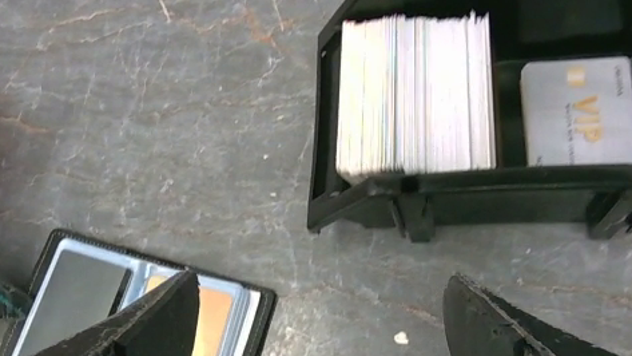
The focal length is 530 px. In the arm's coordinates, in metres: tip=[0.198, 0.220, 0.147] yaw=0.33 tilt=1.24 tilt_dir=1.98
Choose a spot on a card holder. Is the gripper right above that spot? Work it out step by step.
Card holder: at (86, 279)
Going straight down, the gripper lands at: (383, 344)
Gap right in the picture ~ -0.180 m
Gap up in the picture ~ 0.045 m
Picture right, in the arm's axes = (cos(yaw), sin(yaw)) = (cos(0.33), sin(0.33)) = (0.946, 0.324)
Picture up, in the arm's axes = (-sin(yaw), cos(yaw)) = (-0.324, 0.946)
Move = gap right * picture right + gap up * picture up = -0.180 * (0.946, 0.324) + 0.045 * (-0.324, 0.946) = (-0.185, -0.016) m
New position = tip + move = (0.198, 0.220) + (-0.185, -0.016) = (0.013, 0.204) m
Distance to move = sqrt((-0.185)**2 + (-0.016)**2) = 0.186 m
Lined up (within 0.02 m)? 0.186 >= 0.02, so no
